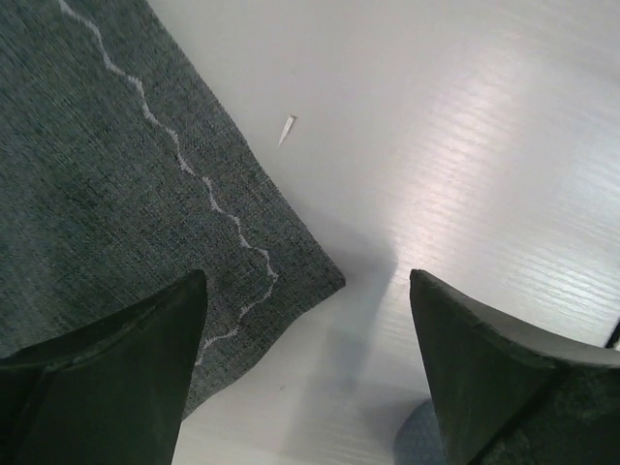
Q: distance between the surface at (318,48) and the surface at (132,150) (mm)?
About 81 millimetres.
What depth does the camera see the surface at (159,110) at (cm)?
14.1 centimetres, roughly.
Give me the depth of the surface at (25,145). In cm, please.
Maybe 14.0 centimetres.
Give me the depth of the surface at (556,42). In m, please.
About 0.147 metres.
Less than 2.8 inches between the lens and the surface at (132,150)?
No.
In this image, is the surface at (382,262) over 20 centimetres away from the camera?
No.
